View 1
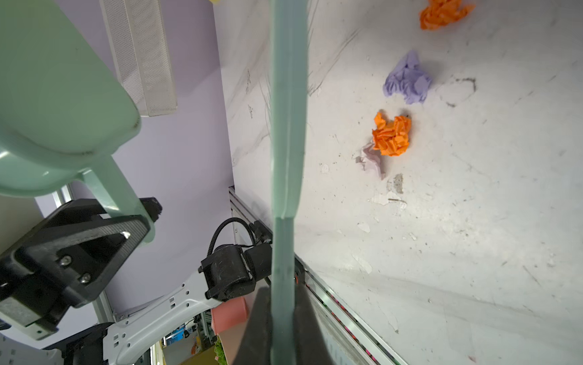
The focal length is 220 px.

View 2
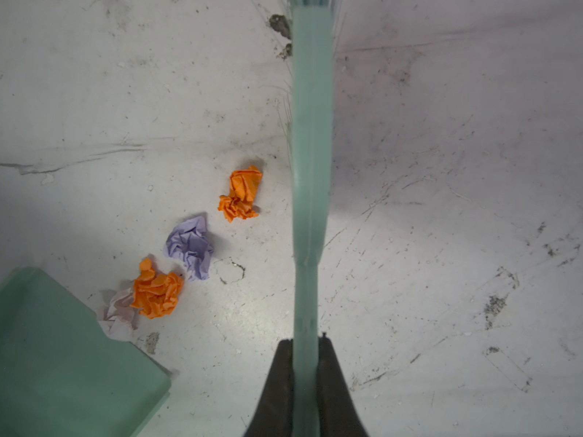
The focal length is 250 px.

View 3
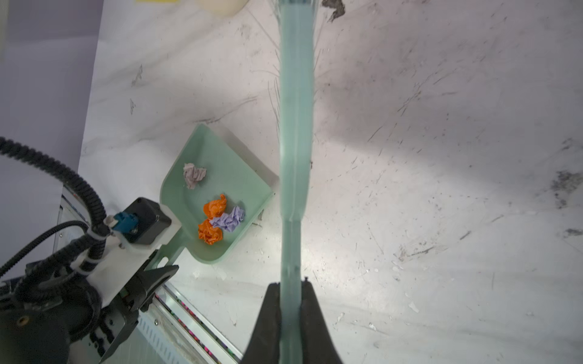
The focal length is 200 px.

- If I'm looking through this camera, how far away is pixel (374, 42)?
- The camera is 21.2 centimetres from pixel (374, 42).
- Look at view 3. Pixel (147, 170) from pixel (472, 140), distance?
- Roughly 46.6 centimetres in a straight line.
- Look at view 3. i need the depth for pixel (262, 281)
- Estimated at 27.3 centimetres.
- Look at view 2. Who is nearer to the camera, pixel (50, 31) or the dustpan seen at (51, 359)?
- Pixel (50, 31) is nearer the lens.
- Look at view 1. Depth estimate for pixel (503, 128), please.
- Its depth is about 15.0 centimetres.
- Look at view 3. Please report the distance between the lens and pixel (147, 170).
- Roughly 37.8 centimetres from the viewpoint.
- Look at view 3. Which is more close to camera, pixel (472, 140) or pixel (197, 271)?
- Pixel (472, 140), I think.
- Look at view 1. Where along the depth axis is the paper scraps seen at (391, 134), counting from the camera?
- Depth: 20.7 centimetres.
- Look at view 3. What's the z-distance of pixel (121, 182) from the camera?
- 41.5 centimetres, roughly.
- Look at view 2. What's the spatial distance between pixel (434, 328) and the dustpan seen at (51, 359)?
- I get 31.1 centimetres.
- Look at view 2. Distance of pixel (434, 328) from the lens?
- Somewhere near 19.8 centimetres.
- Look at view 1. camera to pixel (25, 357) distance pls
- The depth is 27.5 centimetres.
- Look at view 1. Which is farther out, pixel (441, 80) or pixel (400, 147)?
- It would be pixel (400, 147).
